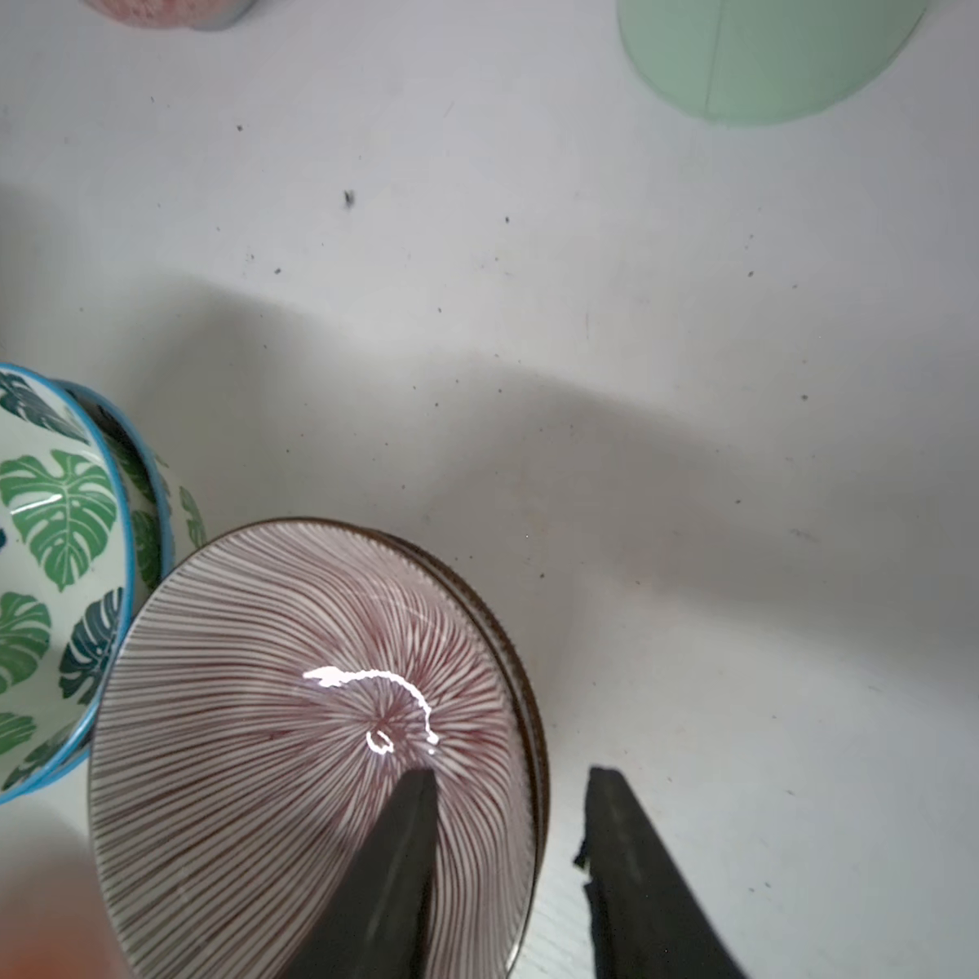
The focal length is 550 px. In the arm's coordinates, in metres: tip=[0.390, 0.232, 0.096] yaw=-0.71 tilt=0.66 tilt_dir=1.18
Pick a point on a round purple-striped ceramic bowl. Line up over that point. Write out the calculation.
Round purple-striped ceramic bowl: at (307, 677)
Where the gripper would land: (514, 780)
Gap right in the picture ≈ -0.071 m
Gap up in the picture ≈ 0.007 m
Picture right, in the arm's axes = (cos(yaw), sin(yaw)) = (cos(-0.71), sin(-0.71)) = (0.758, -0.652)
Picture up, in the arm's axes = (-sin(yaw), cos(yaw)) = (0.652, 0.758)
Move = gap right * picture right + gap up * picture up = -0.071 * (0.758, -0.652) + 0.007 * (0.652, 0.758) = (-0.049, 0.052) m
New position = tip + move = (0.390, 0.232) + (-0.049, 0.052) = (0.341, 0.284) m
Length of the move = sqrt((-0.049)^2 + 0.052^2) = 0.071 m
Lined up to begin with (within 0.02 m)? 0.071 >= 0.02, so no
